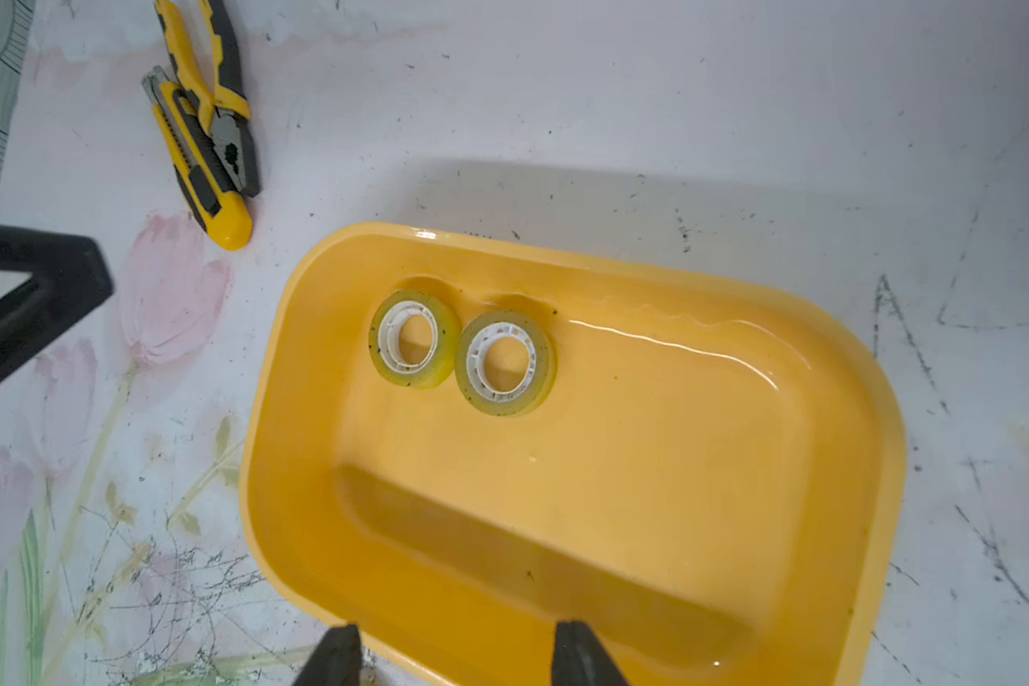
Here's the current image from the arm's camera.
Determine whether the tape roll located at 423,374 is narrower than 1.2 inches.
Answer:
No
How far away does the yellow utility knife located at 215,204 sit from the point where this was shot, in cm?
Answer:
The z-distance from the camera to the yellow utility knife located at 215,204 is 34.4 centimetres.
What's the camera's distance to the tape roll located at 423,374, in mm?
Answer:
In camera coordinates, the tape roll located at 423,374 has a depth of 270 millimetres.
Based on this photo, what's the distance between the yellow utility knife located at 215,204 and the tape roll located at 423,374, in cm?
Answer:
The tape roll located at 423,374 lies at a distance from the yellow utility knife located at 215,204 of about 18.7 centimetres.
